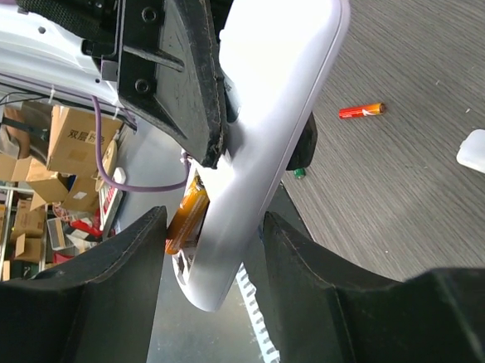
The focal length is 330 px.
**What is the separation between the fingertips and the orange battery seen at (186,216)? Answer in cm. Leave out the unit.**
1.7

